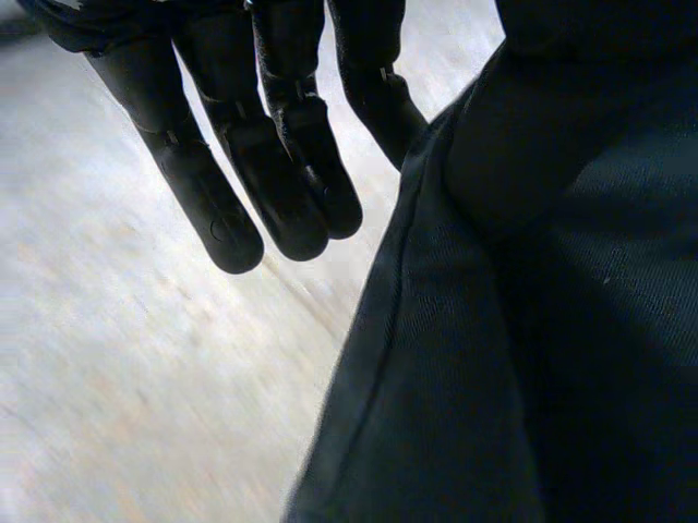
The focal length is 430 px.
The point at x=141, y=302 sits 67 cm from the camera.
The depth of the point at x=170, y=321 is 65 cm.
The camera sees the point at x=135, y=406 at a depth of 58 cm.
The point at x=23, y=281 is at a depth of 69 cm.
Along the camera's viewing axis, the point at x=88, y=250 is 72 cm out.
Given the point at x=233, y=294 and the point at x=149, y=491, the farther one from the lens is the point at x=233, y=294.
